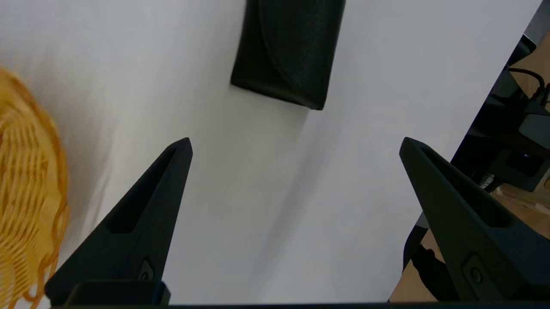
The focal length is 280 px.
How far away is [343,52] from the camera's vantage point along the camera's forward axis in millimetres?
234

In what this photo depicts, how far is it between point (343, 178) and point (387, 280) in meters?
0.16

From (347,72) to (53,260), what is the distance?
0.26m

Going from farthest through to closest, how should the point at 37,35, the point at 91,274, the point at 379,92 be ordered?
the point at 379,92
the point at 37,35
the point at 91,274

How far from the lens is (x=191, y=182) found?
0.23 m

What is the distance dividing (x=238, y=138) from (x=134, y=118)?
0.265ft

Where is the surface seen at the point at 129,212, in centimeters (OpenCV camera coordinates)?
(-4.5, 1.6, 8.2)

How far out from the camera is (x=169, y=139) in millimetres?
219

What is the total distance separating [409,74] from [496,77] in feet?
0.35

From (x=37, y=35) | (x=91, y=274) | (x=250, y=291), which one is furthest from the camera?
(x=250, y=291)

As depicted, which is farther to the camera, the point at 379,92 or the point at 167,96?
the point at 379,92

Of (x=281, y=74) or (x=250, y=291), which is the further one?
(x=250, y=291)

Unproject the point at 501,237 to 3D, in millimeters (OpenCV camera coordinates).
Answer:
(58, 21, 72)

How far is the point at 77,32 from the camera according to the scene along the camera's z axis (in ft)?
0.60

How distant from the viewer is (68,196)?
0.21 metres

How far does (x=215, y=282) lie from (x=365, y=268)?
0.555 feet

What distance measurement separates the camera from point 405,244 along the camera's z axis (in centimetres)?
32.4

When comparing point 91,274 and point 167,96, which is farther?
point 167,96

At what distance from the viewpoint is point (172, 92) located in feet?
0.69

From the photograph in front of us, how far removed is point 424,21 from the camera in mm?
243

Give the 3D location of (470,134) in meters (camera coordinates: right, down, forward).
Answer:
(0.260, -0.033, 0.373)

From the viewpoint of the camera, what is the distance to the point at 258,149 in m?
0.24

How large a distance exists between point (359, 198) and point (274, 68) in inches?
6.32
